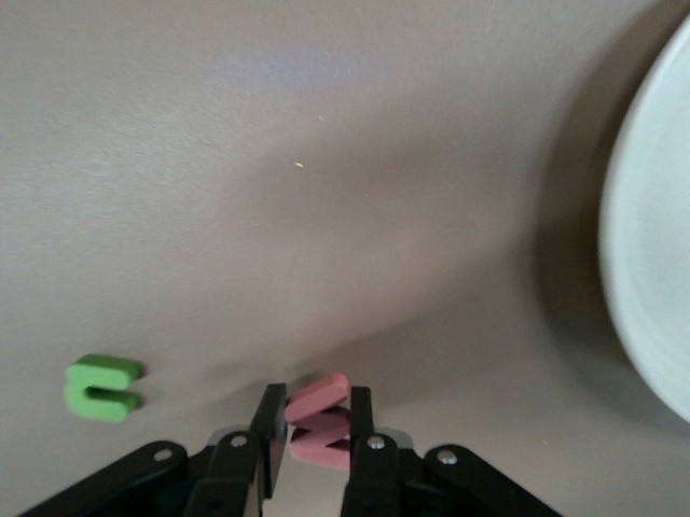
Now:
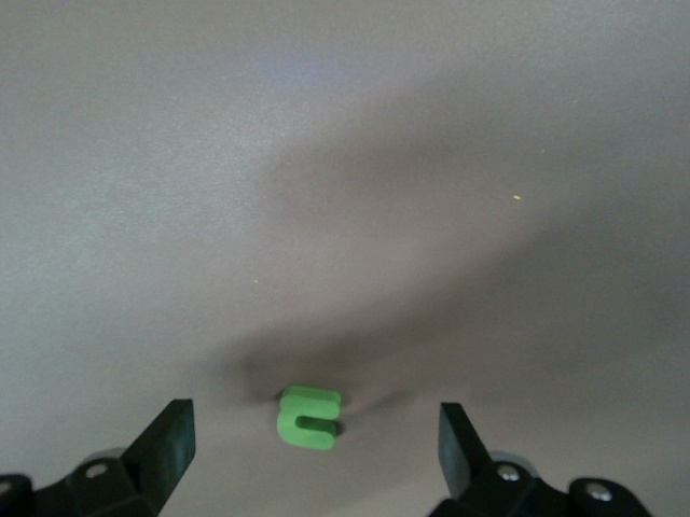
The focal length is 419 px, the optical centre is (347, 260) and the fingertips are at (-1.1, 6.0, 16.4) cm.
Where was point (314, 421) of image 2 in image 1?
[107, 392]
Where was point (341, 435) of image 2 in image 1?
[140, 409]
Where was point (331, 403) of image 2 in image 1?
[121, 374]
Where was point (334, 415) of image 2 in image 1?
[123, 386]
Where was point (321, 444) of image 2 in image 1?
[112, 416]
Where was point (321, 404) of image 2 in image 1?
[111, 374]
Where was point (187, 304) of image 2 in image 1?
out of view
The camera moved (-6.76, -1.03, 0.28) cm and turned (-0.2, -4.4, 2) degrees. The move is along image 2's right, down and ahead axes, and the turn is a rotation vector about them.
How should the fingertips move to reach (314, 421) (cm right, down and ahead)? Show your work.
In image 1: (107, 392)
Lens distortion: small
Without the rotation = (107, 392) rotated by (0.2, 4.4, -2) degrees = (153, 393)
Disparity in x = 153 − 314 = -161 px
Pixels from centre = 153 − 347 = -194 px
Depth = (focal length × move right − pixels from centre × move ahead) ÷ disparity = (419 × (-6.76) − (-194) × 0.28) ÷ (-161) = (-2832.44 − (-54.32)) ÷ (-161) = -2778.12 ÷ (-161) = 17.3 cm
Right of the camera = (x − centre x) × depth ÷ focal length = (314 − 347) × 17.3 ÷ 419 = -1.4 cm
Down from the camera = (y − centre y) × depth ÷ focal length = (421 − 260) × 17.3 ÷ 419 = 6.6 cm
Offset = (right, down, depth) − fingertips = (-1.4, 6.6, 17.3) − (-1.1, 6.0, 16.4) = (-0.3, 0.6, 0.9) cm
Would closing now pinch that exact spot? maybe
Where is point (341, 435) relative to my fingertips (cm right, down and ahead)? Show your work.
In image 1: (140, 409)
Lens distortion: small
Without the rotation = (140, 409) rotated by (0.2, 4.4, -2) degrees = (184, 409)
Disparity in x = 184 − 341 = -157 px
Pixels from centre = 184 − 347 = -163 px
Depth = (focal length × move right − pixels from centre × move ahead) ÷ disparity = (419 × (-6.76) − (-163) × 0.28) ÷ (-157) = (-2832.44 − (-45.64)) ÷ (-157) = -2786.8 ÷ (-157) = 17.8 cm
Right of the camera = (x − centre x) × depth ÷ focal length = (341 − 347) × 17.8 ÷ 419 = -0.3 cm
Down from the camera = (y − centre y) × depth ÷ focal length = (435 − 260) × 17.8 ÷ 419 = 7.4 cm
Offset = (right, down, depth) − fingertips = (-0.3, 7.4, 17.8) − (-1.1, 6.0, 16.4) = (0.8, 1.4, 1.4) cm
Would closing now pinch that exact spot? maybe
